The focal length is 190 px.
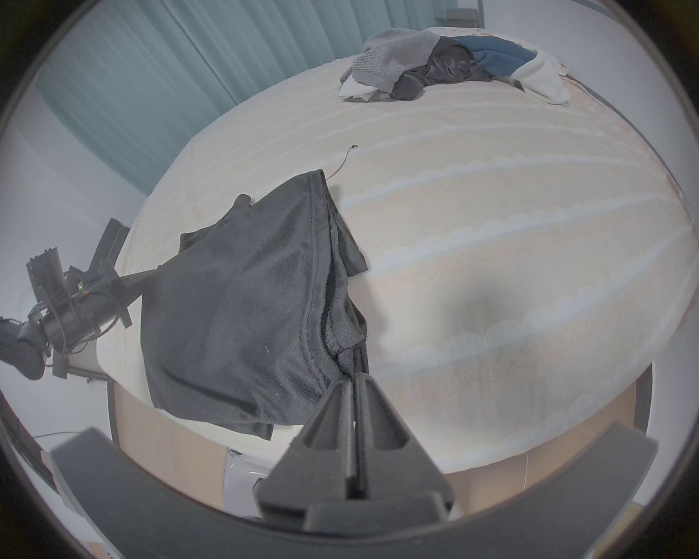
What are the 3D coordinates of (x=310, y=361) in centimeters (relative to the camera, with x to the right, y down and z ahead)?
(-2.4, 5.0, 10.9)

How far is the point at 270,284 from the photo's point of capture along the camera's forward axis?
0.455 ft

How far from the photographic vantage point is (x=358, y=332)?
4.37 inches

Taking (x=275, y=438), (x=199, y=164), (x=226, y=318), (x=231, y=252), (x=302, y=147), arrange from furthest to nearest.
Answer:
(x=199, y=164), (x=302, y=147), (x=231, y=252), (x=226, y=318), (x=275, y=438)

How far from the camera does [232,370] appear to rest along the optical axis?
0.13m

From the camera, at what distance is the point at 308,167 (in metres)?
0.22

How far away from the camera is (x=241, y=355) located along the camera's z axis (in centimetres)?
12.7

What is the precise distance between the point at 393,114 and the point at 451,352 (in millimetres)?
315

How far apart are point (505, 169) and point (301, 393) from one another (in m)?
0.27

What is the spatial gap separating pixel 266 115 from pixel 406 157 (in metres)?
0.49

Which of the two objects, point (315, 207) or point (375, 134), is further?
point (375, 134)

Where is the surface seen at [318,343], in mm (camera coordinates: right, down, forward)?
(-19, 38, 110)

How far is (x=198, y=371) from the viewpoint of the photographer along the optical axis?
0.14 metres

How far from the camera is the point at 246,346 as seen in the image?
0.13m

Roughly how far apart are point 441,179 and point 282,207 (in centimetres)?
15.2

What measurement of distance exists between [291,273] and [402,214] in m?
0.10

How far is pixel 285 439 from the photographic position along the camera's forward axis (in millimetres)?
112

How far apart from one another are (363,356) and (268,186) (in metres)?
0.24

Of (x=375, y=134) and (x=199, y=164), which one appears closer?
(x=375, y=134)

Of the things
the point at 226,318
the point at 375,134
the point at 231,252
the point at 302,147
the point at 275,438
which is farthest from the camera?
the point at 302,147

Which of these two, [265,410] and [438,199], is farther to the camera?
[438,199]

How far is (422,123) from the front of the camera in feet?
0.65

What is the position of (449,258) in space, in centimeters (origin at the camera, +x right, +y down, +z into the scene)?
(7.4, -1.6, 12.8)
